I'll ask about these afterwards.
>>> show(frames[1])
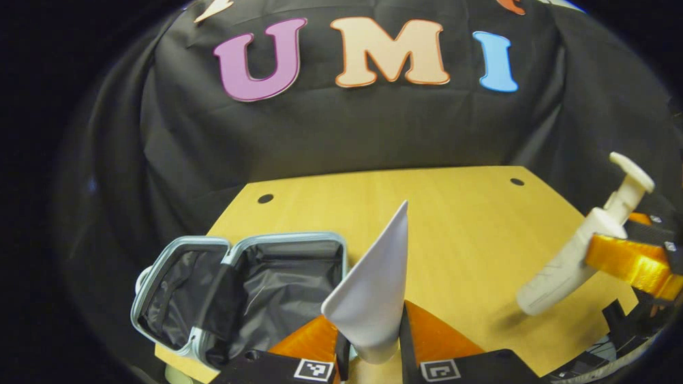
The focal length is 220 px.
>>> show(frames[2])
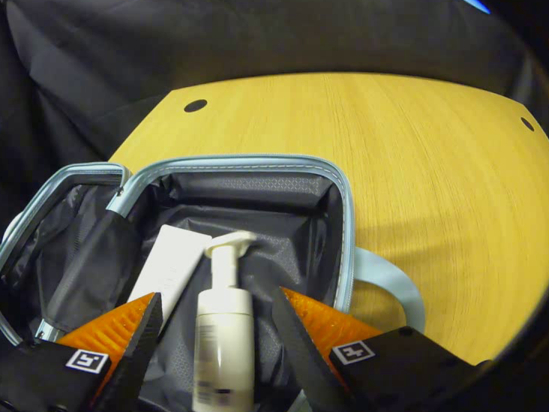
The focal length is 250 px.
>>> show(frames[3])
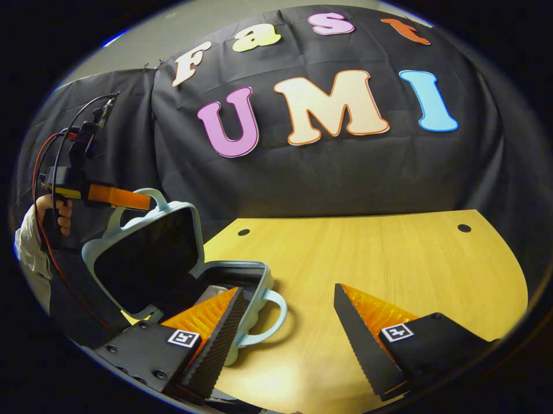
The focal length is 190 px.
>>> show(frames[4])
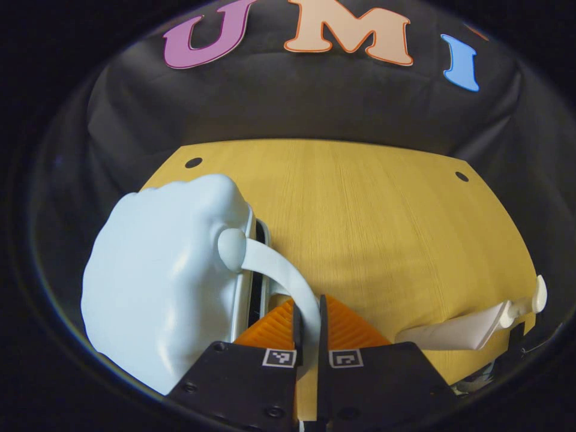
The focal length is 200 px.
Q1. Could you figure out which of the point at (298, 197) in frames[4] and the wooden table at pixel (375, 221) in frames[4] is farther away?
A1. the point at (298, 197) in frames[4]

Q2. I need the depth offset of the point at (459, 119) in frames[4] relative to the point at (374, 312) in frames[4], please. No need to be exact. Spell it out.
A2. fifteen centimetres

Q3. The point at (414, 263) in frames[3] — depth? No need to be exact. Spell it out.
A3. thirty-seven centimetres

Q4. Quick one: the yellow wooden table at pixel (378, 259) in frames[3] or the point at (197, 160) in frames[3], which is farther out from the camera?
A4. the point at (197, 160) in frames[3]

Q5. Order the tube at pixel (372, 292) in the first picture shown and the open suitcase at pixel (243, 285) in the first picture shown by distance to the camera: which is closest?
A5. the tube

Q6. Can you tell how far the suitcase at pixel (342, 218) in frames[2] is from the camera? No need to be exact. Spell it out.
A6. nineteen centimetres

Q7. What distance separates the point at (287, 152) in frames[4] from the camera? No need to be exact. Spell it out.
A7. fifty-two centimetres

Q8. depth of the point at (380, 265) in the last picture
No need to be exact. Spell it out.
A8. twenty-eight centimetres

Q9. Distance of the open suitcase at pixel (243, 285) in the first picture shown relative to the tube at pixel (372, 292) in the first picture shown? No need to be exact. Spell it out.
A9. thirty-seven centimetres

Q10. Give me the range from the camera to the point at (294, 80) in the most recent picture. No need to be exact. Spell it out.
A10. thirty-nine centimetres

